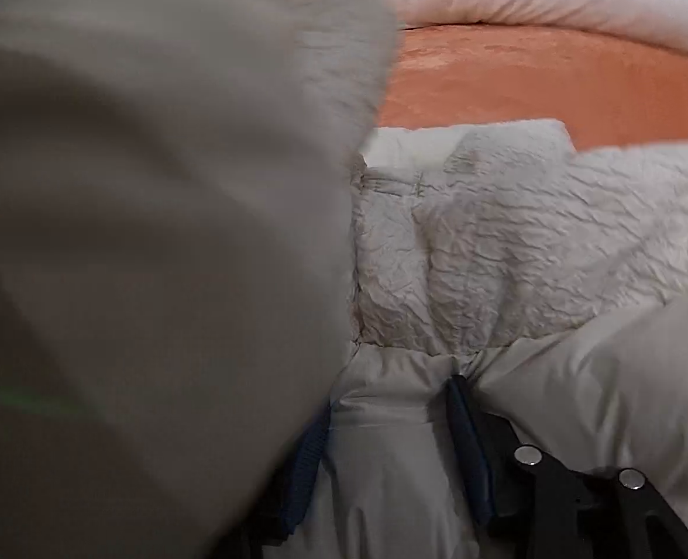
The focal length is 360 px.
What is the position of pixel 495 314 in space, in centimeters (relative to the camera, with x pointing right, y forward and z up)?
(5.2, 11.7, -1.2)

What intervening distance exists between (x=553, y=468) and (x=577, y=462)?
22 millimetres

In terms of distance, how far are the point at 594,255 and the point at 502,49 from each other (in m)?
0.520

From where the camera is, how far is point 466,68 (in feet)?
1.365

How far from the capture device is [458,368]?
0.114 metres

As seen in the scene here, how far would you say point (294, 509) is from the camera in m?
0.066

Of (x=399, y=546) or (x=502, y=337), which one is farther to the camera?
(x=502, y=337)

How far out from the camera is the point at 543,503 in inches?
2.07

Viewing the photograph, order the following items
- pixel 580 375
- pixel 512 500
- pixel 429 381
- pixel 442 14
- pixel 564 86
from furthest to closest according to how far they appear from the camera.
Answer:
pixel 442 14 → pixel 564 86 → pixel 429 381 → pixel 580 375 → pixel 512 500

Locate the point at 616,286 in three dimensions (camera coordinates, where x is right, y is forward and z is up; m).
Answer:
(0.097, 0.104, -0.001)

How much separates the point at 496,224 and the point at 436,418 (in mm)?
78

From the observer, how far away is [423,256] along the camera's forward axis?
0.141m

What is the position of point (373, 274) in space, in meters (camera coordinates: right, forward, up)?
(0.011, 0.139, 0.002)

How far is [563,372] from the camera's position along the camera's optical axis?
91 millimetres

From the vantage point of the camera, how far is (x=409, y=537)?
0.240 feet

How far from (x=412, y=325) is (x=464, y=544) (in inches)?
3.03

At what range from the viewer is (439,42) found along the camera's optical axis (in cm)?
54.3

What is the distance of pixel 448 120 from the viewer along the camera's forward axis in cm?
32.3

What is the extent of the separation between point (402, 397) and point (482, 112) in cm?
31.6

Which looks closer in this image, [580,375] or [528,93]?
[580,375]

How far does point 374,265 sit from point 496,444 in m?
0.084

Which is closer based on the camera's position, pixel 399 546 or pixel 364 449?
pixel 399 546

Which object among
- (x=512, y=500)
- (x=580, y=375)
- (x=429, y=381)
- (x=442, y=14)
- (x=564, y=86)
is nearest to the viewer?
(x=512, y=500)
